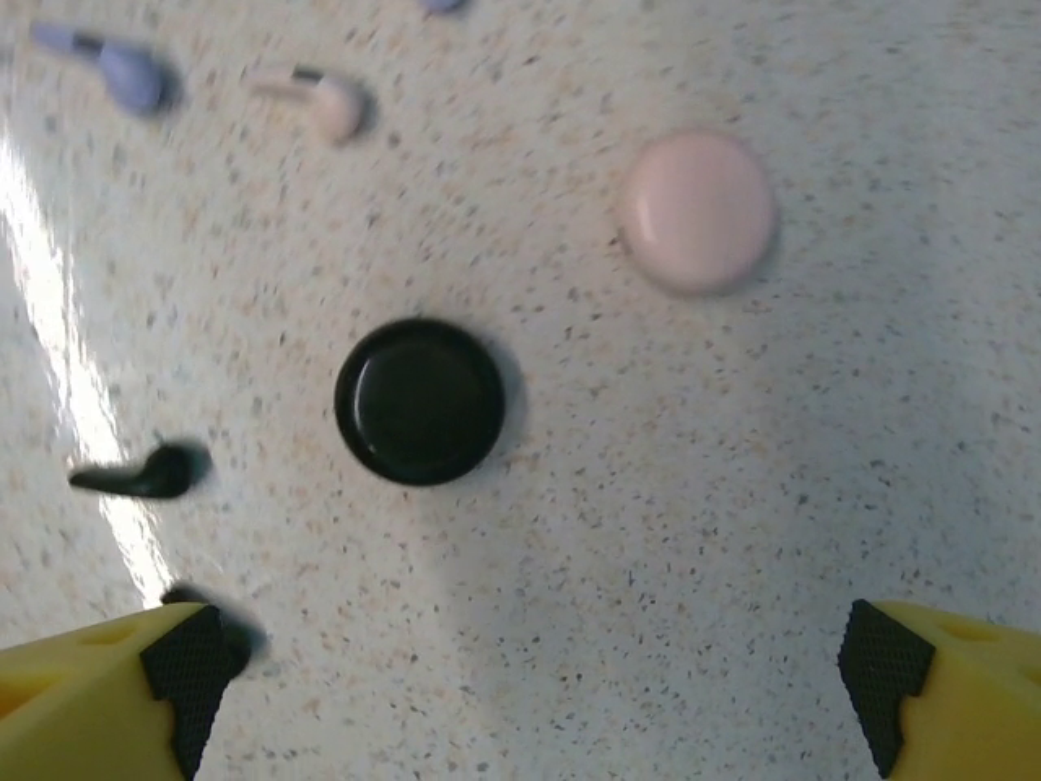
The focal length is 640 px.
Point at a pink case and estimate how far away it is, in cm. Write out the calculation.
Pixel: (700, 212)
Edges: (697, 132), (697, 293)
Apparent size = 293 − 132 = 161 px
True size ≈ 4.8 cm
Depth = focal length × true size / apparent size = 640 × 4.8 / 161 = 19.1 cm
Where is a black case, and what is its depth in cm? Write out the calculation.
Pixel: (422, 401)
Edges: (335, 401), (505, 401)
Apparent size = 505 − 335 = 170 px
True size ≈ 4.8 cm
Depth = focal length × true size / apparent size = 640 × 4.8 / 170 = 18.1 cm
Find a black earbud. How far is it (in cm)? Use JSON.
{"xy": [139, 472], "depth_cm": 17.8}
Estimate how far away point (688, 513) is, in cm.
21.8
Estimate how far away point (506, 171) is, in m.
0.194
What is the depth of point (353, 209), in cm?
18.7
